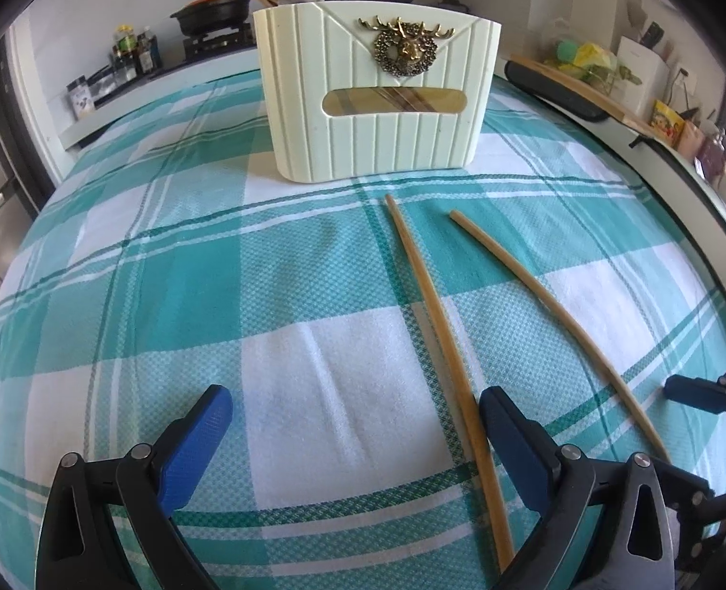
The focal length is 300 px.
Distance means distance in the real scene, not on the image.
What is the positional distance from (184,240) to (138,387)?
0.096 m

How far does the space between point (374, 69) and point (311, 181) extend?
8.8 centimetres

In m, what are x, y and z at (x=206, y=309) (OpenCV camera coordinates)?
(-0.077, 0.007, 0.132)

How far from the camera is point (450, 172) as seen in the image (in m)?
0.207

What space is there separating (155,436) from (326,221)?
14.5cm

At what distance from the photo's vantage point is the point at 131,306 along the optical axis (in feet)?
0.432

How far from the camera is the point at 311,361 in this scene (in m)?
0.119

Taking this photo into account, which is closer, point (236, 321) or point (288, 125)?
point (236, 321)

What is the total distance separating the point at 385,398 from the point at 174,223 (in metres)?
0.176

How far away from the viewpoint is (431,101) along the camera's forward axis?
0.526 feet

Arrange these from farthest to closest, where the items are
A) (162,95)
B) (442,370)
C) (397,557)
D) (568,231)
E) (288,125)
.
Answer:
(162,95) → (568,231) → (288,125) → (442,370) → (397,557)

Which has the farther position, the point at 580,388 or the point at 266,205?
the point at 266,205

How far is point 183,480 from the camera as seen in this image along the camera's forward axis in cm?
6.2

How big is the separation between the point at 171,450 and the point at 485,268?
0.529ft

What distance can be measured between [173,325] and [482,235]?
0.174 m

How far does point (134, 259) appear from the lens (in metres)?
0.152

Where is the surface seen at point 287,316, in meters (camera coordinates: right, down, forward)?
(-0.034, 0.010, 0.131)

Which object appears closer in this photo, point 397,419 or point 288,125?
point 397,419

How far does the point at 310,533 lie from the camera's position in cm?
7.9

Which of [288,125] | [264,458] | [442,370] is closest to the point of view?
[264,458]

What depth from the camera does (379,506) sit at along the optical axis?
0.085m

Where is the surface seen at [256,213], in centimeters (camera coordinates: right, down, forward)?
(-6.7, -5.2, 17.4)

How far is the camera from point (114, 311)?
5.08 inches
